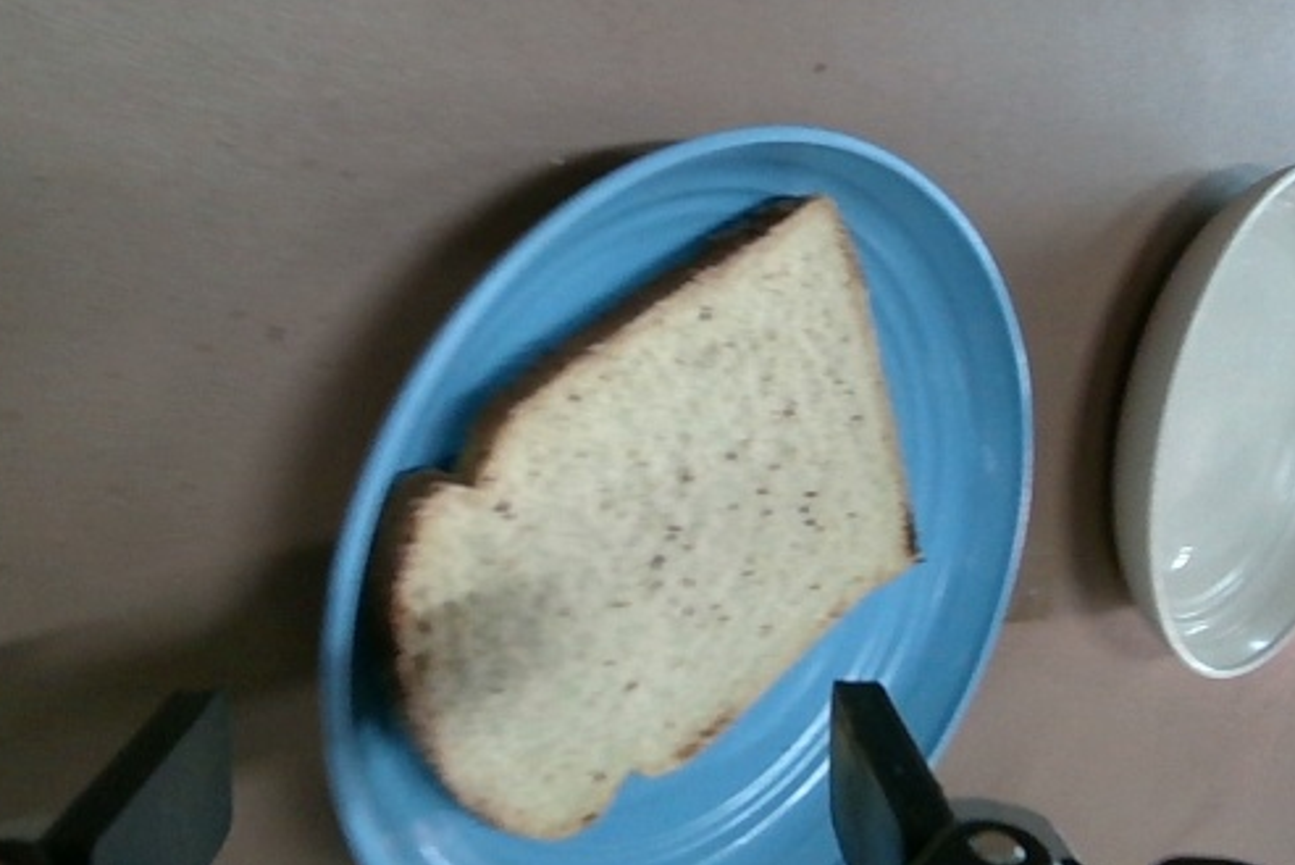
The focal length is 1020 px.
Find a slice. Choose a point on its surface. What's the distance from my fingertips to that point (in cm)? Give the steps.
Where the fingertips would meet: at (535, 709), depth ~ 16.4 cm
Slice: at (681, 503), depth ~ 21.9 cm
Forward = object depth - fingertip depth = 21.9 - 16.4 = 5.5 cm
Right of the fingertips ~ 2.8 cm
Down from the fingertips ~ -2.4 cm
Total distance = sqrt(forward**2 + right**2 + down**2) = sqrt(5.5**2 + 2.8**2 + (-2.4)**2) = 6.6 cm
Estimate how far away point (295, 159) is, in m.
0.181
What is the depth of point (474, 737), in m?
0.201
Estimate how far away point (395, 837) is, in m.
0.196
